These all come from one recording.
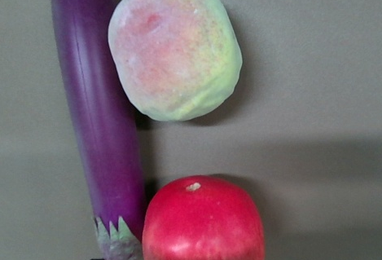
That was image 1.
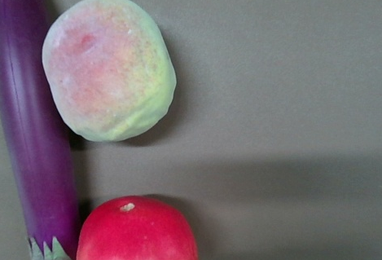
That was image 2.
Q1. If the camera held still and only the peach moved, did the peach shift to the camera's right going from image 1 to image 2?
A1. no

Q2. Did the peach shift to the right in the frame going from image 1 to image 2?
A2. no

